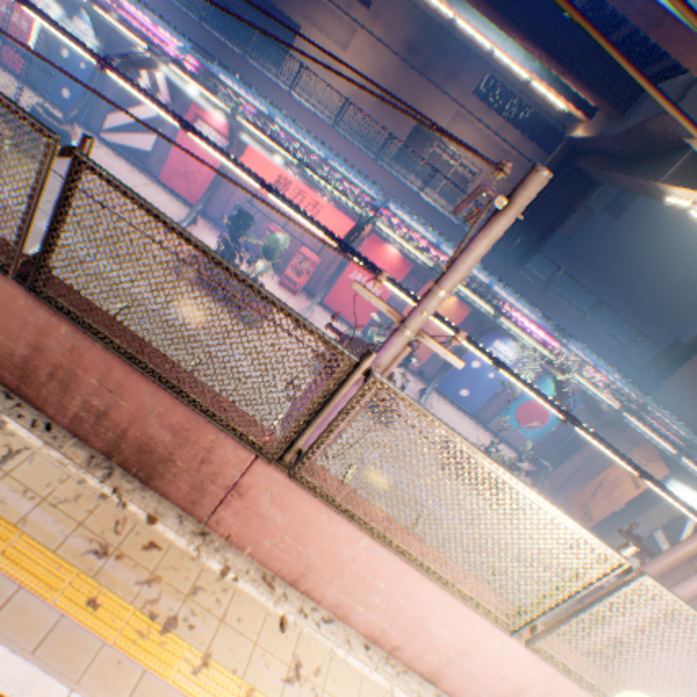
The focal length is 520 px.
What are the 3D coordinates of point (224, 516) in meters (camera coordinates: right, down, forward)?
(-1.12, 1.51, 4.47)

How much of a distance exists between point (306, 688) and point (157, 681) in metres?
1.28

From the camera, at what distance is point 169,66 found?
1510 cm

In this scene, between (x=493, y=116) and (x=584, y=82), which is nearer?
(x=584, y=82)

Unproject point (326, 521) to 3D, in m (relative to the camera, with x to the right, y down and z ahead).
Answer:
(-0.20, 1.48, 4.31)

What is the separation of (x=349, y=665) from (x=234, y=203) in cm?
2541

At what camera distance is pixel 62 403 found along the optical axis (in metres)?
4.33

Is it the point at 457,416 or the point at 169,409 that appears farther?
the point at 457,416

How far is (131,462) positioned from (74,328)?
1.27 meters

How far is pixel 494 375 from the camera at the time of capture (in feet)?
91.3

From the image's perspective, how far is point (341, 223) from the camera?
2627 cm

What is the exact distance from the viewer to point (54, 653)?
304 centimetres

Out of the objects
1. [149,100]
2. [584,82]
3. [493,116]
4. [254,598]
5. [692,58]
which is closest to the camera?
[254,598]

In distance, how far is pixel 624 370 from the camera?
2693 cm

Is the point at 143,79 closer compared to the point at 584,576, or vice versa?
the point at 584,576

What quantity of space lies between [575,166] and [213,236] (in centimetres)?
2018

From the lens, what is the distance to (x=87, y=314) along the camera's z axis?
4290 millimetres

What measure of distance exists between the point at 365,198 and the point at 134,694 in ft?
78.0

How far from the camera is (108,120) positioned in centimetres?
2641

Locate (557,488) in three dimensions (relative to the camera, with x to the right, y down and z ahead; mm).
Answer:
(10735, 7424, 27807)

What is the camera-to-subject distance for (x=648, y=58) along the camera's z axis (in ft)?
69.6

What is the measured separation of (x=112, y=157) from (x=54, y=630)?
1087 inches

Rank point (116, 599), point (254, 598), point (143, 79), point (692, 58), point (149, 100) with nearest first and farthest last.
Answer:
point (116, 599) → point (254, 598) → point (149, 100) → point (692, 58) → point (143, 79)
